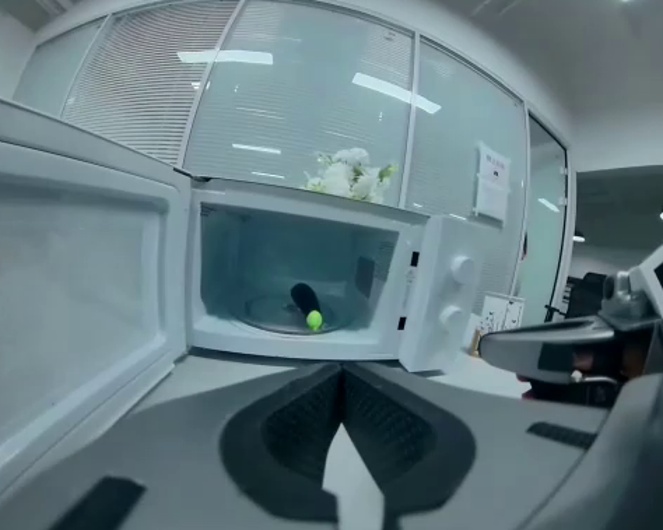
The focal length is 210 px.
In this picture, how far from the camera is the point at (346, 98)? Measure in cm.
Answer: Looks like 89.7 centimetres.
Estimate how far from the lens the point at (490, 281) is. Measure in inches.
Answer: It's 49.7 inches away.
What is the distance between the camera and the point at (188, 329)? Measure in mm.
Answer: 259 millimetres, roughly.
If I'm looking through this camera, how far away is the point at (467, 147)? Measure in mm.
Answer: It's 1066 millimetres away.
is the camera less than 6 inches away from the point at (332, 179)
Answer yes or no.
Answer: no
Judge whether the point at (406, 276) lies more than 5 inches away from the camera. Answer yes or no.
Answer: yes
